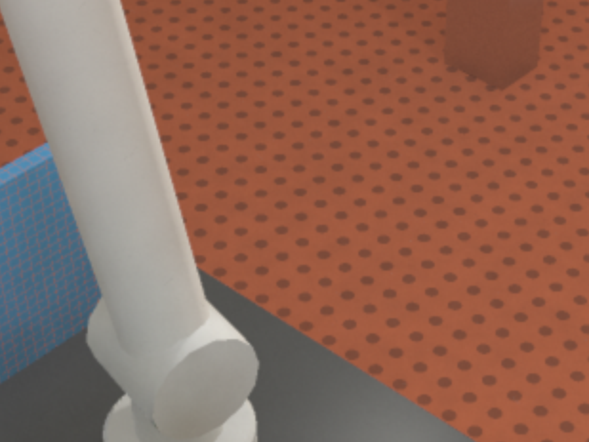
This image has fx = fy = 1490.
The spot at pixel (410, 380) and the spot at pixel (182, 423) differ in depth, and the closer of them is the spot at pixel (182, 423).
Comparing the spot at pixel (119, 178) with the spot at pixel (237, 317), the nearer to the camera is the spot at pixel (119, 178).
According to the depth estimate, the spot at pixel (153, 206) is 1.03m from the camera.
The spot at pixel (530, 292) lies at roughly 2.61m from the camera.
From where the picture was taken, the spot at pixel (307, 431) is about 1.26m away.
